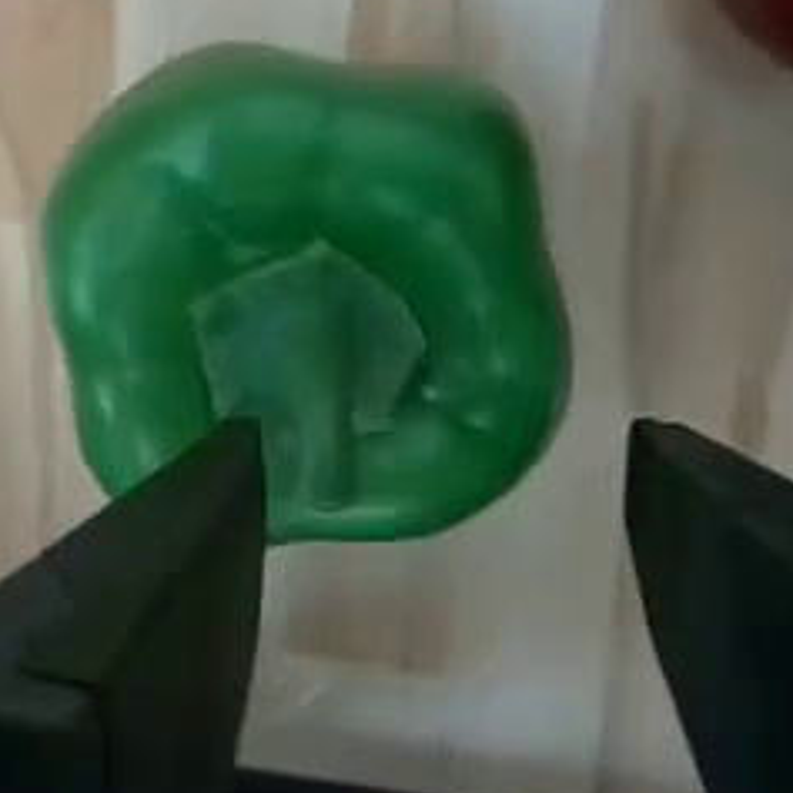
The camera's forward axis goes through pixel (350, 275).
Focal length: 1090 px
From the gripper camera's point of view, where exactly is the green pepper? Please answer with x, y, z in centimeters using the axes x right, y down, z forward. Answer: (-0.6, 0.2, 13.6)
